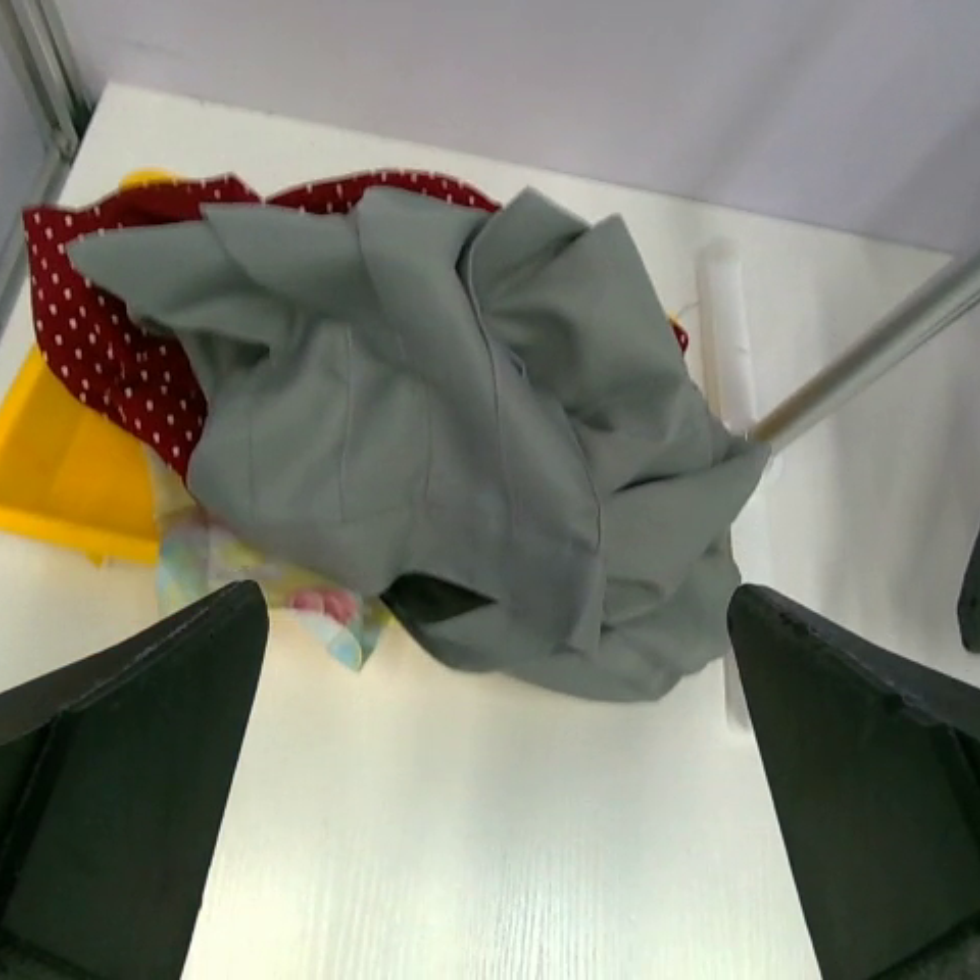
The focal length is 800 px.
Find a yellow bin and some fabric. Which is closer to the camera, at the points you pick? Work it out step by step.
Yellow bin: at (54, 474), depth ≈ 45.6 cm
Fabric: at (454, 399), depth ≈ 30.4 cm
Compare the depths: 30.4 < 45.6
Closer: fabric
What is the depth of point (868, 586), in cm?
55.2
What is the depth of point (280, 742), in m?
0.442
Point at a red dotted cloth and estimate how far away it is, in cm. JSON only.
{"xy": [131, 376], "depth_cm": 44.8}
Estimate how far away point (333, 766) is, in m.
0.442
